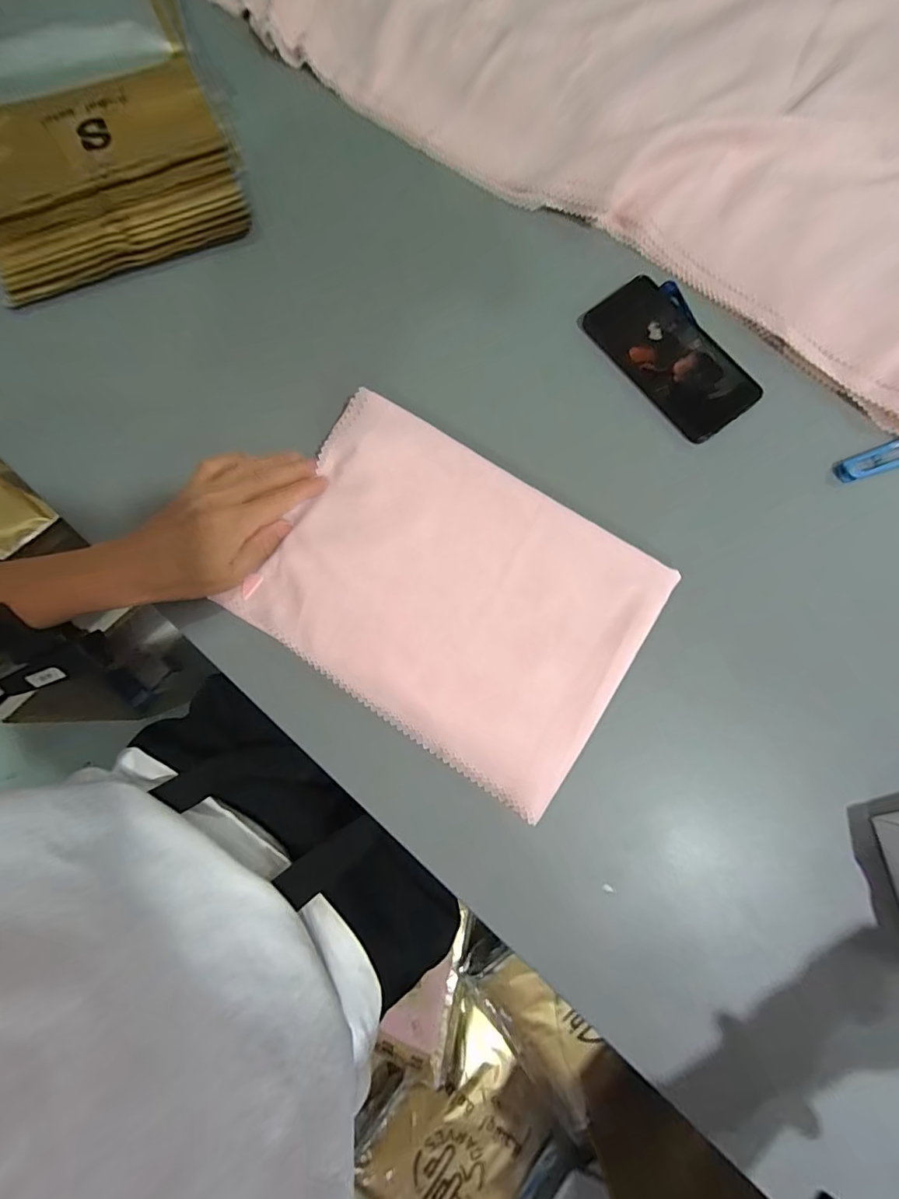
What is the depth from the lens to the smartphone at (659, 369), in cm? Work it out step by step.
Opposite edges: (614, 291), (727, 425)
Actual size across the view ≈ 16.4 cm
Size in pixels = √((727 - 614)² + (425 - 291)²) = 175 px
Focal length ≈ 460 px
Depth = focal length × actual size / size in pixels = 460 × 16.4 / 175 = 43.1 cm
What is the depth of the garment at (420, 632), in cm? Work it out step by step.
Opposite edges: (317, 455), (631, 666)
Actual size across the view ≈ 30.4 cm
Size in pixels = √((631 - 317)² + (666 - 455)²) = 378 px
Depth = focal length × actual size / size in pixels = 460 × 30.4 / 378 = 37.0 cm
